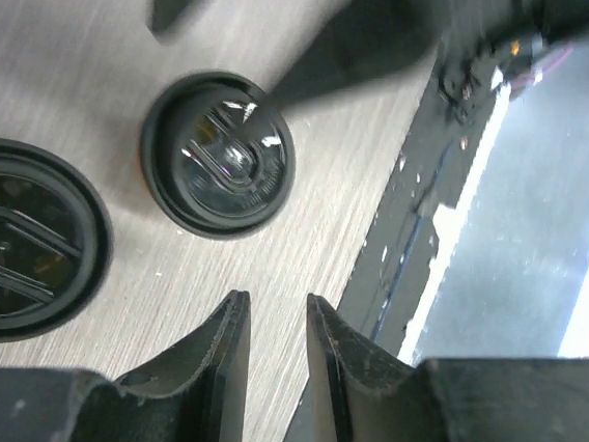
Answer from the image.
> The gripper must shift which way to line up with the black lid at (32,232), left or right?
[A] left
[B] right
[A] left
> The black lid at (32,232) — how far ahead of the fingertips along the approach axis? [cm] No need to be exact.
4 cm
